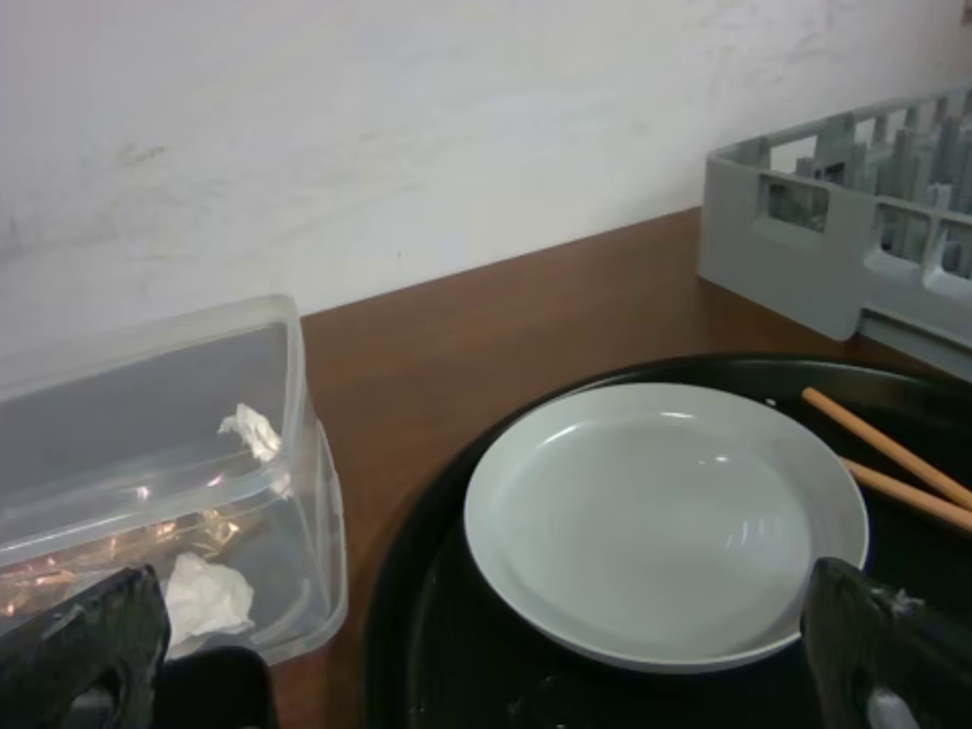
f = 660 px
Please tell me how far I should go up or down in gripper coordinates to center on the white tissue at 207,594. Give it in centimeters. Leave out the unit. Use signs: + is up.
-14.5
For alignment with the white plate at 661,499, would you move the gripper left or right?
right
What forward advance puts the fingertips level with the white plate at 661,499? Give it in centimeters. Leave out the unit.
20.9
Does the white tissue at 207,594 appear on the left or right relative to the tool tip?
left
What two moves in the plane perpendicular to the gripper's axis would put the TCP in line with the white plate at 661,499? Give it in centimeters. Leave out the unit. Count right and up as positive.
[9.0, -14.2]
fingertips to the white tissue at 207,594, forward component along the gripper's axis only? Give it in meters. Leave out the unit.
0.144
